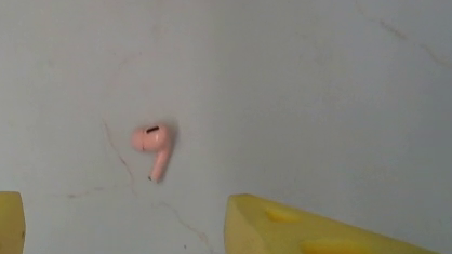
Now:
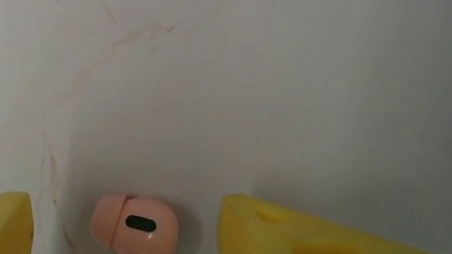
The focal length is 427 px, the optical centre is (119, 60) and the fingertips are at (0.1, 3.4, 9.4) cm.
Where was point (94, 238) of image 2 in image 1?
[134, 151]
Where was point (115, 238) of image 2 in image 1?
[144, 145]
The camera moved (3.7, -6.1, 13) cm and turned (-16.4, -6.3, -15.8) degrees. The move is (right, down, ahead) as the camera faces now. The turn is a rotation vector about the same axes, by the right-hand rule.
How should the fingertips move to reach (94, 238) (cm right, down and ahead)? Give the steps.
In image 1: (134, 151)
Lens distortion: small
Corrected for the turn = (134, 151) rotated by (16.4, 6.3, 15.8) degrees = (172, 36)
Parallax in y = 36 − 238 = -202 px
Pixels from centre = 36 − 60 = -24 px
Depth = (focal length × move down − pixels from centre × move ahead) ÷ parallax = (427 × (-6.1) − (-24) × 13) ÷ (-202) = (-2604.7 − (-312)) ÷ (-202) = -2292.7 ÷ (-202) = 11.3 cm
Right of the camera = (x − centre x) × depth ÷ focal length = (94 − 119) × 11.3 ÷ 427 = -0.7 cm
Down from the camera = (y − centre y) × depth ÷ focal length = (238 − 60) × 11.3 ÷ 427 = 4.7 cm
From the fingertips = (right, down, depth) − fingertips = (-0.7, 4.7, 11.3) − (0.1, 3.4, 9.4) = (-0.8, 1.3, 1.9) cm
Would closing now pinch that exact spot? no
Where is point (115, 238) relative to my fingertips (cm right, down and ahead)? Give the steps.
In image 1: (144, 145)
Lens distortion: small
Corrected for the turn = (144, 145) rotated by (16.4, 6.3, 15.8) degrees = (183, 33)
Parallax in y = 33 − 238 = -205 px
Pixels from centre = 33 − 60 = -27 px
Depth = (focal length × move down − pixels from centre × move ahead) ÷ parallax = (427 × (-6.1) − (-27) × 13) ÷ (-205) = (-2604.7 − (-351)) ÷ (-205) = -2253.7 ÷ (-205) = 11.0 cm
Right of the camera = (x − centre x) × depth ÷ focal length = (115 − 119) × 11.0 ÷ 427 = -0.1 cm
Down from the camera = (y − centre y) × depth ÷ focal length = (238 − 60) × 11.0 ÷ 427 = 4.6 cm
From the fingertips = (right, down, depth) − fingertips = (-0.1, 4.6, 11.0) − (0.1, 3.4, 9.4) = (-0.2, 1.2, 1.6) cm
Would closing now pinch that exact spot? no
